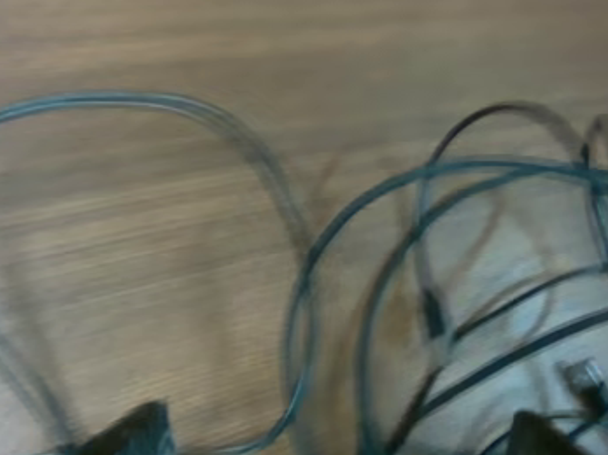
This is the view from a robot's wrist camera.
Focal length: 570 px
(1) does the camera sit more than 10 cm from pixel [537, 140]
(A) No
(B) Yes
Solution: B
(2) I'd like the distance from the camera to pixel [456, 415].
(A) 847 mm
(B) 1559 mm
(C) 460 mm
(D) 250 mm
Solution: D
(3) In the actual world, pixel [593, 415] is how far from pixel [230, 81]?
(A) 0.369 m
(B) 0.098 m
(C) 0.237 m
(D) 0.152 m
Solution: C
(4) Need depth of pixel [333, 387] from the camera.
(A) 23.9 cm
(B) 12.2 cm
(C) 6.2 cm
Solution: A
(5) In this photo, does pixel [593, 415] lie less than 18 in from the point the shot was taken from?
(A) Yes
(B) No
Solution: A
